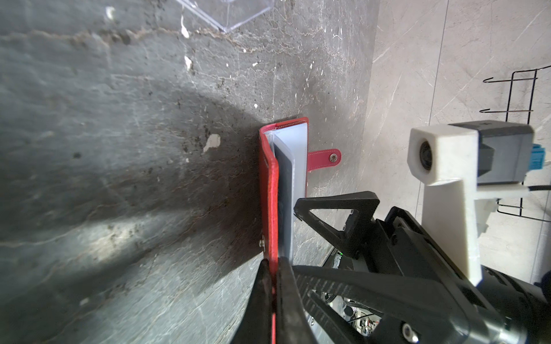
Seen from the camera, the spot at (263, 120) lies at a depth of 5.9 inches.
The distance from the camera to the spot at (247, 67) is 5.0 inches.
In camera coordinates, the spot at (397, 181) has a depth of 25.3 inches.
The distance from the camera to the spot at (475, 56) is 21.1 inches.
